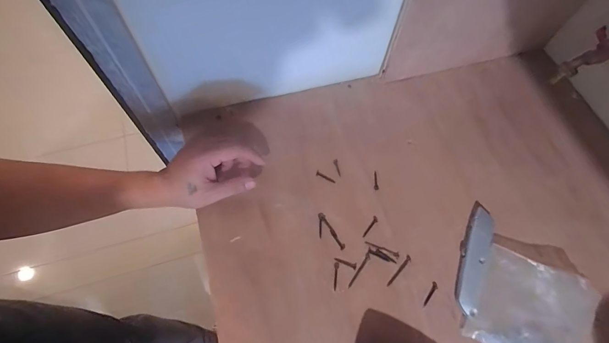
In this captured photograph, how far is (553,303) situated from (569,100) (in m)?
0.385

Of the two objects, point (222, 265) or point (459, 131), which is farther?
point (459, 131)

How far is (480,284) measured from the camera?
1.446 ft

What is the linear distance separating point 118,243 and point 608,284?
147.8 cm

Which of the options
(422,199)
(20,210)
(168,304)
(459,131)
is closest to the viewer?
(20,210)

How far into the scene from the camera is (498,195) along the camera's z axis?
51.8cm

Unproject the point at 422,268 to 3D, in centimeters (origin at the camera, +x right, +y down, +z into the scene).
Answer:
(15.9, 13.2, 46.1)

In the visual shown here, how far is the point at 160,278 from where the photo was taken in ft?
4.317

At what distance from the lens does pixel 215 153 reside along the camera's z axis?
45.7cm

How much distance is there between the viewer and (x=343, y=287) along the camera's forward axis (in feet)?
1.462

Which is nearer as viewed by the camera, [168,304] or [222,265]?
[222,265]

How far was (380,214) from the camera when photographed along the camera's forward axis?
1.626 ft

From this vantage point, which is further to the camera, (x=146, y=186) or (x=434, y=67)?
(x=434, y=67)

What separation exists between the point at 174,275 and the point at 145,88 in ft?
3.414

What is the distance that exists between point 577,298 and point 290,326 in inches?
13.97

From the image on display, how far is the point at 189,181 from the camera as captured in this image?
0.447 meters

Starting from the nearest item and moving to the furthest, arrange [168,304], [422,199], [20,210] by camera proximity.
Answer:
1. [20,210]
2. [422,199]
3. [168,304]

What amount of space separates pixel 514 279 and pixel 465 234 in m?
0.078

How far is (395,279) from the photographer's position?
0.453 m

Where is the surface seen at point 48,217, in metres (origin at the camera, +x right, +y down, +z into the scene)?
(-0.320, 0.058, 0.426)

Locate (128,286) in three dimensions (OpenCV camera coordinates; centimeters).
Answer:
(-67.3, 43.8, 130.0)

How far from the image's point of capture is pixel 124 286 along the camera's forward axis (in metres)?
1.298

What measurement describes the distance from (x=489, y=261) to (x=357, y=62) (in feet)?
1.159
